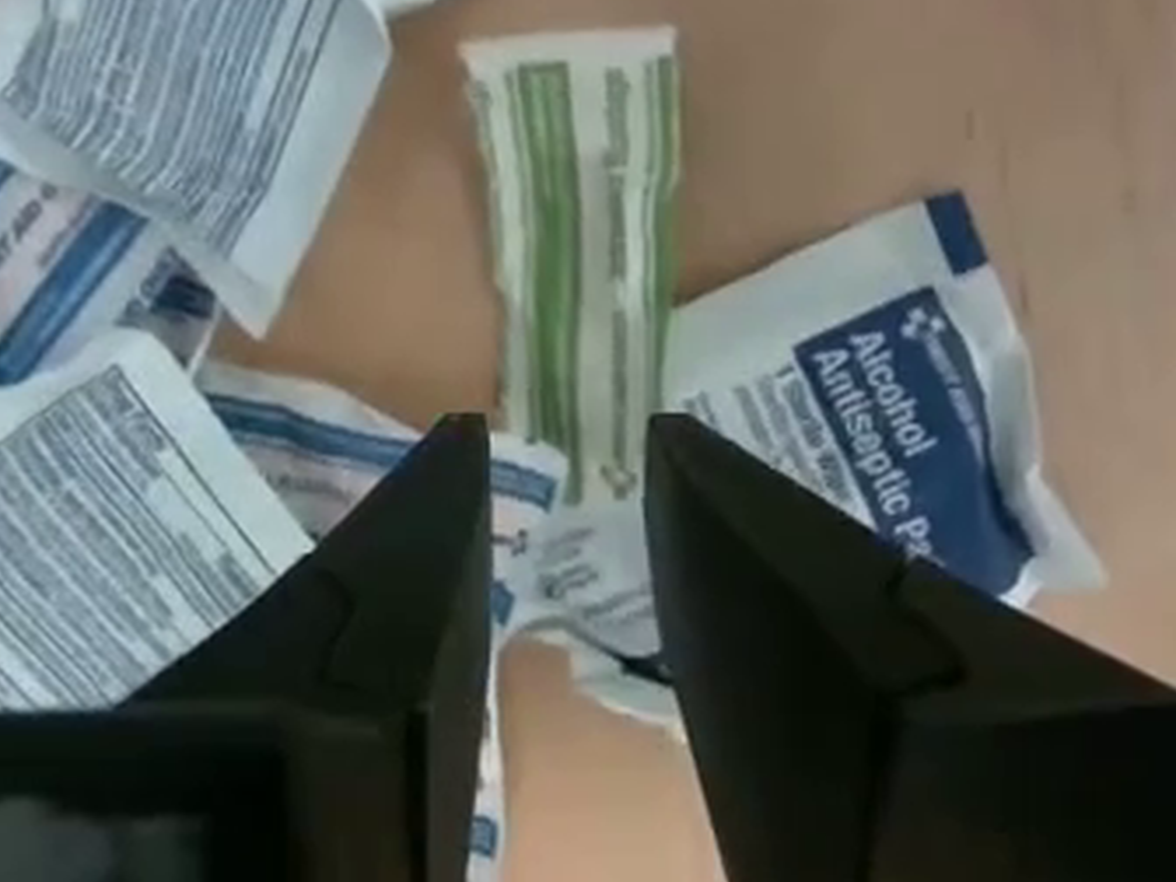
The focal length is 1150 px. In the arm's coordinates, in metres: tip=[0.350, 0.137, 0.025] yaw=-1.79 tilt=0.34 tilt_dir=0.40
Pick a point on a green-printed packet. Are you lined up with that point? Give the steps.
Green-printed packet: at (572, 215)
Going straight down, the gripper lands at: (624, 419)
Offset right in the picture ≈ -0.006 m
Offset up in the picture ≈ 0.024 m
Picture right, in the arm's axes = (cos(yaw), sin(yaw)) = (cos(-1.79), sin(-1.79)) = (-0.217, -0.976)
Picture up, in the arm's axes = (-sin(yaw), cos(yaw)) = (0.976, -0.217)
Move = offset right * picture right + offset up * picture up = -0.006 * (-0.217, -0.976) + 0.024 * (0.976, -0.217) = (0.025, 0.001) m
New position = tip + move = (0.350, 0.137) + (0.025, 0.001) = (0.375, 0.138) m
Distance to move = sqrt(0.025^2 + 0.001^2) = 0.025 m
Lined up (within 0.02 m)? 0.025 >= 0.02, so no
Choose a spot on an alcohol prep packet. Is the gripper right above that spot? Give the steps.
Alcohol prep packet: at (883, 383)
Going straight down, the gripper lands at: (624, 419)
Offset right in the picture ≈ 0.030 m
Offset up in the picture ≈ 0.005 m
Picture right, in the arm's axes = (cos(yaw), sin(yaw)) = (cos(-1.79), sin(-1.79)) = (-0.217, -0.976)
Picture up, in the arm's axes = (-sin(yaw), cos(yaw)) = (0.976, -0.217)
Move = offset right * picture right + offset up * picture up = 0.030 * (-0.217, -0.976) + 0.005 * (0.976, -0.217) = (-0.002, -0.030) m
New position = tip + move = (0.350, 0.137) + (-0.002, -0.030) = (0.348, 0.107) m
Distance to move = sqrt((-0.002)^2 + (-0.030)^2) = 0.030 m
Lined up (within 0.02 m)? 0.030 >= 0.02, so no
